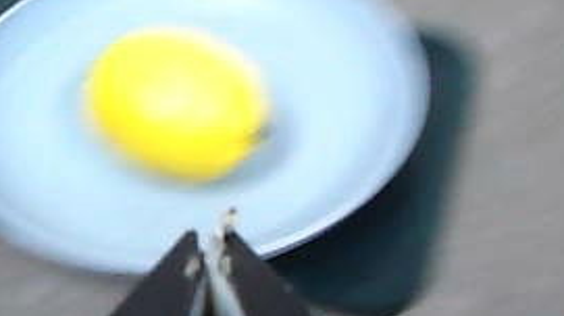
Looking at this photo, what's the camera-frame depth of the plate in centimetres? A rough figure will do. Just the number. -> 42
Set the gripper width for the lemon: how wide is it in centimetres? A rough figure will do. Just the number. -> 7
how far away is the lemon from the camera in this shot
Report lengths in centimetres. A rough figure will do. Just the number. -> 35
